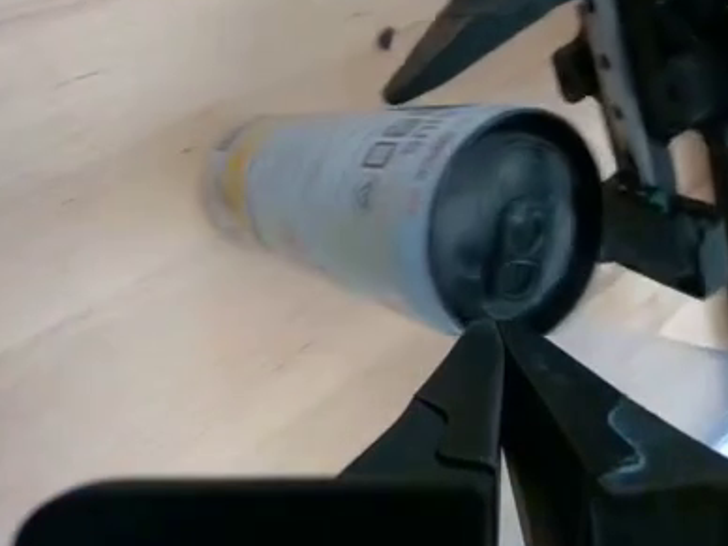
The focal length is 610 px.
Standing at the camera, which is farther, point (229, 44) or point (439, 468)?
point (229, 44)

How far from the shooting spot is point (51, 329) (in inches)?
9.28

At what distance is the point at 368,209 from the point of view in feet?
0.489

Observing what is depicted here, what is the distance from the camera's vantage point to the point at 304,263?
7.61 inches

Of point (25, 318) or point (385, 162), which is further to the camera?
point (25, 318)

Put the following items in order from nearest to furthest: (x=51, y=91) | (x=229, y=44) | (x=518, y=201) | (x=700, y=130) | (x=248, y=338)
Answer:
(x=518, y=201), (x=700, y=130), (x=51, y=91), (x=229, y=44), (x=248, y=338)

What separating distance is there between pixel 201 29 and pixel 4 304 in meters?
0.123

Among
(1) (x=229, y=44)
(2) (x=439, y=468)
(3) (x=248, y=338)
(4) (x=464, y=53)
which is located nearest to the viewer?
(2) (x=439, y=468)

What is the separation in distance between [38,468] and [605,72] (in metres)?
0.253

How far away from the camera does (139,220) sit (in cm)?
24.3

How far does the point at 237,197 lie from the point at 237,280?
0.054m

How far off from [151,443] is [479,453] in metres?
0.228

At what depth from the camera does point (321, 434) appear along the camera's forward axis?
0.993 feet

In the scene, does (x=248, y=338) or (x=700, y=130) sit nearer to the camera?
(x=700, y=130)

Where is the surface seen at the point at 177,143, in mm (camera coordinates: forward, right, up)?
(244, -72, 51)

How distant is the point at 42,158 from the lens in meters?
0.224

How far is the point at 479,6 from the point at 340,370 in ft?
0.602

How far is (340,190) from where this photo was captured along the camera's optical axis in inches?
6.33

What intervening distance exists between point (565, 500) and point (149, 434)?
0.225 metres

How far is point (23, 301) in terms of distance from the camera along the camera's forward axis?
0.753 feet

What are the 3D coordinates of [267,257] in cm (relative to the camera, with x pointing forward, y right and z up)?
(27.2, -4.1, 0.7)

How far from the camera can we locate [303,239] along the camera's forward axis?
0.599ft

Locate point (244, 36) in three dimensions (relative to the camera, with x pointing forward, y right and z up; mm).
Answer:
(248, -47, 95)
